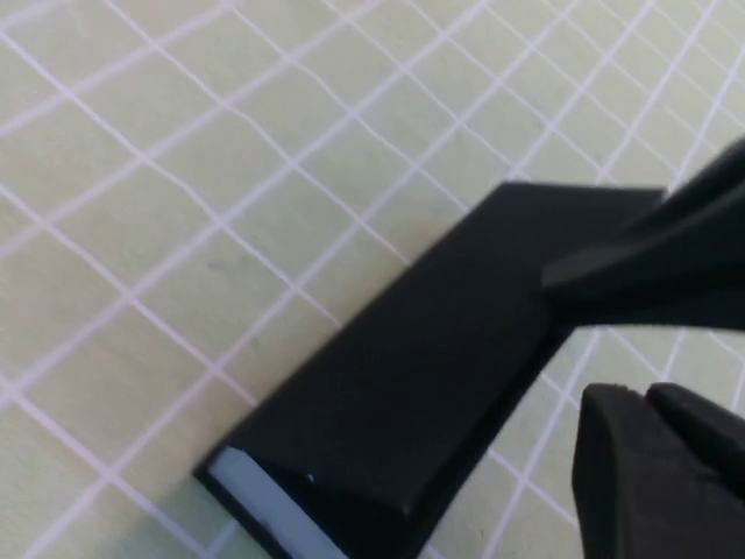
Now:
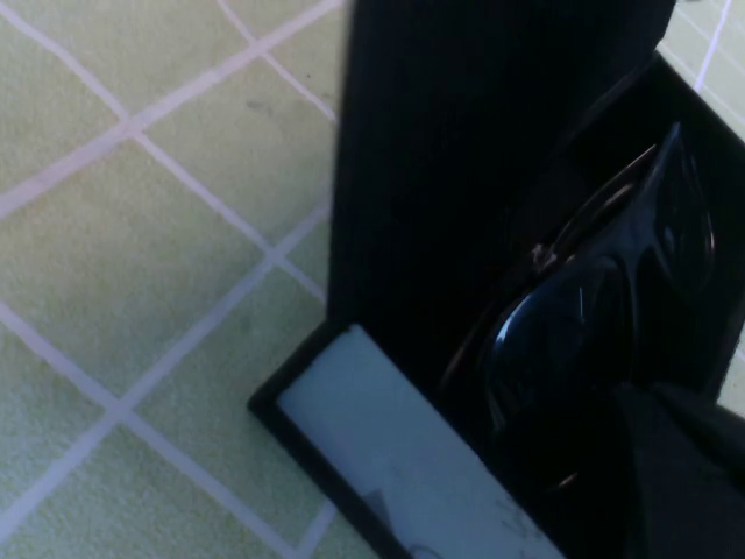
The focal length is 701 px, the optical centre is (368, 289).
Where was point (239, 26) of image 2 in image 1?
[204, 206]
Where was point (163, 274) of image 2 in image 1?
[144, 393]
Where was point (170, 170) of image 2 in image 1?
[152, 322]
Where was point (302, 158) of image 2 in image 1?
[241, 299]
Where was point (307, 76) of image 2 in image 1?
[251, 235]
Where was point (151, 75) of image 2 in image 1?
[143, 256]
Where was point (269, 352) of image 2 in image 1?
[207, 437]
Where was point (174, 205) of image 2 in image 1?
[153, 346]
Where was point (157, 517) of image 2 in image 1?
[136, 538]
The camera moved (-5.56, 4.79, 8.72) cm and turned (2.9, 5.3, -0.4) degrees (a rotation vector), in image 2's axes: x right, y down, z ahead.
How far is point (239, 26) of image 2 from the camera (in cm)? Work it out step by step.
Match in image 1: (204, 206)
Lens distortion: small
With the camera's turn undone = (204, 206) rotated by (-2.9, -5.3, 0.4) degrees = (135, 239)
Parallax in y = 239 − 26 = 213 px
Pixels from centre = 239 − 289 = -50 px
Depth = (focal length × move down − pixels from centre × move ahead) / parallax = (701 × 4.79 − (-50) × 8.72) / 213 = (3357.79 − (-436)) / 213 = 3793.79 / 213 = 17.8 cm
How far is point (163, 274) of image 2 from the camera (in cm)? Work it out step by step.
Match in image 1: (144, 393)
Lens distortion: small
With the camera's turn undone = (144, 393) rotated by (-2.9, -5.3, 0.4) degrees = (67, 432)
Parallax in y = 432 − 274 = 158 px
Pixels from centre = 432 − 289 = 143 px
Depth = (focal length × move down − pixels from centre × move ahead) / parallax = (701 × 4.79 − 143 × 8.72) / 158 = (3357.79 − 1246.96) / 158 = 2110.83 / 158 = 13.4 cm
